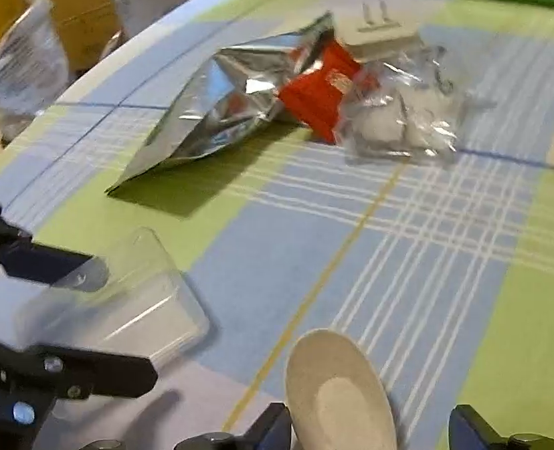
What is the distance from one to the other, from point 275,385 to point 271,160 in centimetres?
15.4

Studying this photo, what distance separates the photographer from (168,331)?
0.744 feet

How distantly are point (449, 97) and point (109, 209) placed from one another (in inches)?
8.96

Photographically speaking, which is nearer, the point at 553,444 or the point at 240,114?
the point at 553,444

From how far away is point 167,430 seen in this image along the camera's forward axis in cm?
18.9

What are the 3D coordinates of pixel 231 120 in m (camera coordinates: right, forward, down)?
(-0.029, 0.303, -0.064)

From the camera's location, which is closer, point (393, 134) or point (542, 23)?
point (393, 134)

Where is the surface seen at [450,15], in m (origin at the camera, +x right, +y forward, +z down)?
(0.148, 0.412, -0.196)

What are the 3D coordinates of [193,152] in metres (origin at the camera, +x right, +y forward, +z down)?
(-0.049, 0.288, -0.042)

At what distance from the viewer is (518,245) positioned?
20.8cm

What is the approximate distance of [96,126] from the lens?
1.392 ft

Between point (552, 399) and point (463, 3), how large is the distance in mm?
398

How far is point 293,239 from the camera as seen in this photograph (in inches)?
9.84

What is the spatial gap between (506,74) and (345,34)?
0.118 m

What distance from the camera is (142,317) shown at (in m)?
0.238

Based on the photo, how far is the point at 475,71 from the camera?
0.327 meters

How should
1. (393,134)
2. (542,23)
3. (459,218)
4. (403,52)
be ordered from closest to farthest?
(459,218) < (393,134) < (403,52) < (542,23)

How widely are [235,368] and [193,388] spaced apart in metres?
0.020

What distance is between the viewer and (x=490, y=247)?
212 mm

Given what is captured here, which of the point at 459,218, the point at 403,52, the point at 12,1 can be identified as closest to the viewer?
the point at 459,218

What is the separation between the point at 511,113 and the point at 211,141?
183 mm

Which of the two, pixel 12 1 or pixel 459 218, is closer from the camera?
pixel 459 218

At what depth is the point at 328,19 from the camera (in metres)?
0.343
